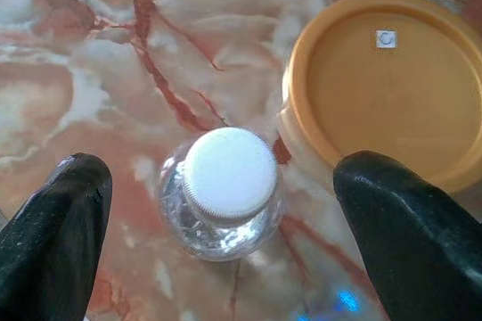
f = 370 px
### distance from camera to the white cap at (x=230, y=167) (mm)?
Roughly 106 mm from the viewpoint.

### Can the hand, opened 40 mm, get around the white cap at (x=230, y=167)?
yes

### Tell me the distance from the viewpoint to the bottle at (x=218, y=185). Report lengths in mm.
Somewhere near 104 mm.

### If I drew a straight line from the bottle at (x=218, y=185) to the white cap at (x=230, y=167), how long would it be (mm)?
About 7 mm, straight-line.

